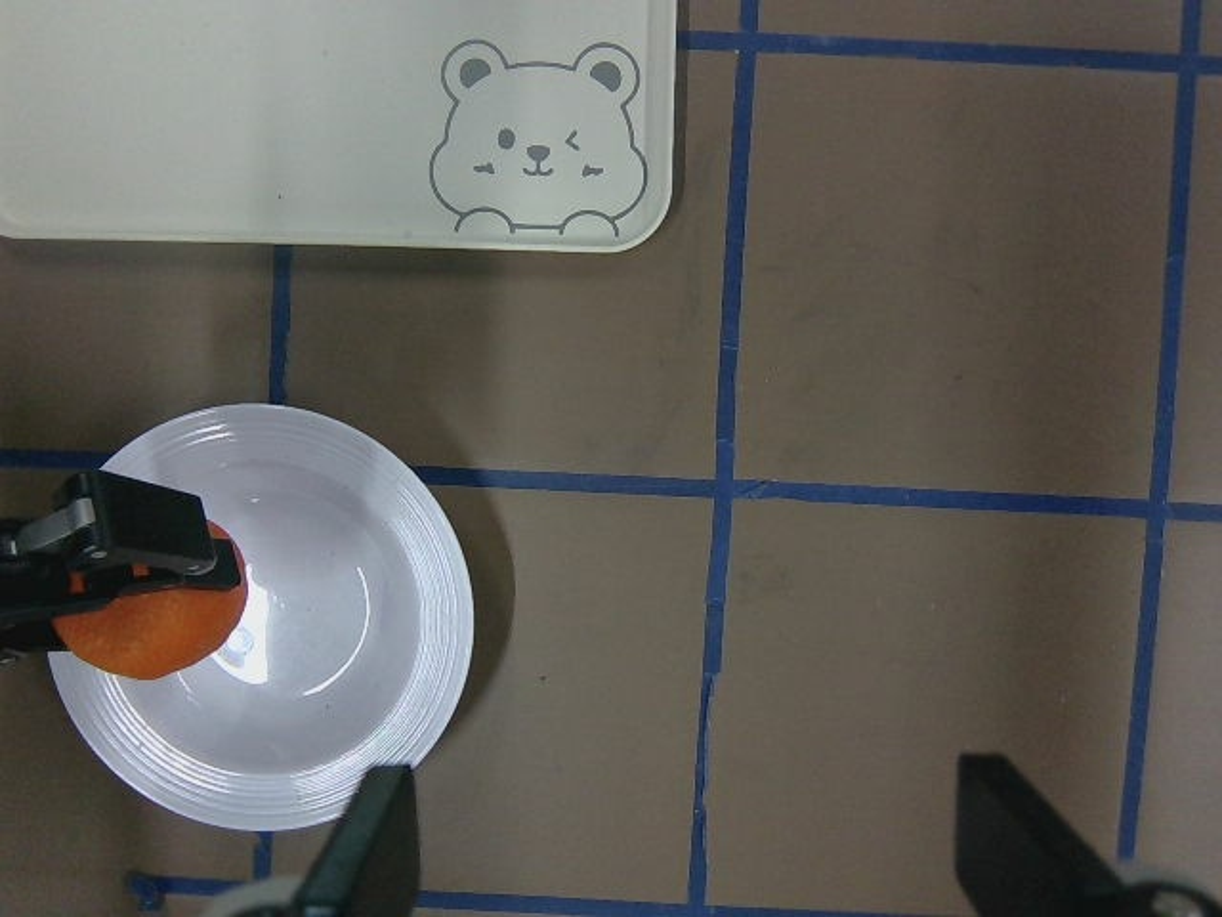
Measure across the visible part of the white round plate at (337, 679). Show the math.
Real span ≈ 22.6 cm
Edges: (214, 824), (328, 418)
Span in the image = √((328 − 214)² + (824 − 418)²) = 422 px
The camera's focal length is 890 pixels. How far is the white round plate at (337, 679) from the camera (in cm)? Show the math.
Depth = focal length × real span ÷ span in the image = 890 × 22.6 ÷ 422 = 47.7 cm
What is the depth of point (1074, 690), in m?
0.492
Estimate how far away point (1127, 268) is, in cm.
47.8
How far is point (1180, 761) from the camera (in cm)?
49.4
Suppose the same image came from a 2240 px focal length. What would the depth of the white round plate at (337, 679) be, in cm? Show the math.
Depth = focal length × real span ÷ span in the image = 2240 × 22.6 ÷ 422 = 120.0 cm
